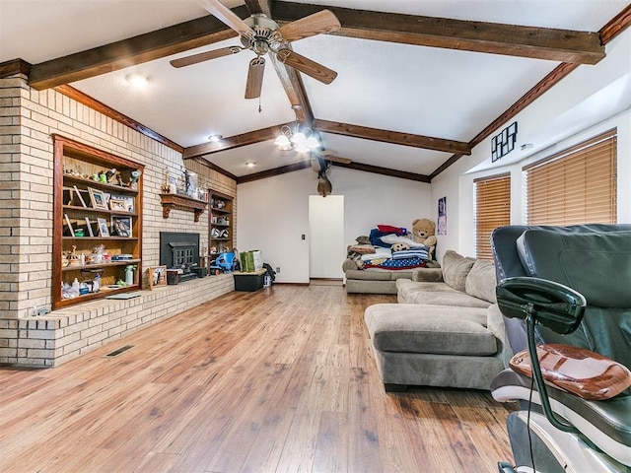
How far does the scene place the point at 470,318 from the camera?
2379 mm

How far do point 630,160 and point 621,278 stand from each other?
4.60 feet

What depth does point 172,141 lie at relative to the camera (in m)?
4.87

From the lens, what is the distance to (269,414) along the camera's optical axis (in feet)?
6.40

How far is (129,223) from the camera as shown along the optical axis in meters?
4.12

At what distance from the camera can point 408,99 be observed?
347cm

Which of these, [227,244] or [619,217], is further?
[227,244]

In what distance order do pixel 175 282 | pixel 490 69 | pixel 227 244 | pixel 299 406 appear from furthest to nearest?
pixel 227 244
pixel 175 282
pixel 490 69
pixel 299 406

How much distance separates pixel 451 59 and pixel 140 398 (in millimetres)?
3400

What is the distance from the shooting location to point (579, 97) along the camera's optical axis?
2.29 metres

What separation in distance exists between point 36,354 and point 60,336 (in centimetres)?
22

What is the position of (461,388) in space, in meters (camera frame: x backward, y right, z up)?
(-2.25, 1.02, -1.06)

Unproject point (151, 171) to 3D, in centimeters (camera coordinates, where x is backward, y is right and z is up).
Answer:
(-441, -223, 88)

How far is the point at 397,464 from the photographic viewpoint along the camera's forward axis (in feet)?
4.99

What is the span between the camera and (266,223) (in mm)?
7395

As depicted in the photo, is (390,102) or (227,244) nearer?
(390,102)

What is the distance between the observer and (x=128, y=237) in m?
4.01

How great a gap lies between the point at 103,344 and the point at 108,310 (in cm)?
32

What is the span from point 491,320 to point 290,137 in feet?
10.4

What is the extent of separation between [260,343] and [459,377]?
1.86 meters

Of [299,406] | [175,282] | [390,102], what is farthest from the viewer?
[175,282]

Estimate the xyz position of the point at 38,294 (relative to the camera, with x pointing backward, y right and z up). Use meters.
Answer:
(-2.84, -2.42, -0.51)

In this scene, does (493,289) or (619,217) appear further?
(493,289)
